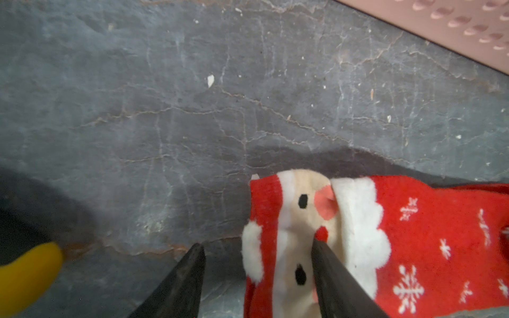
If the Santa sock at pixel (417, 240) slid a bit rightward in the camera's view, would the room between it and the gripper become larger or smaller? Answer: larger
Pushing the pink perforated basket at pixel (467, 25) leftward: does that bring it nearer the image centre? Answer: yes
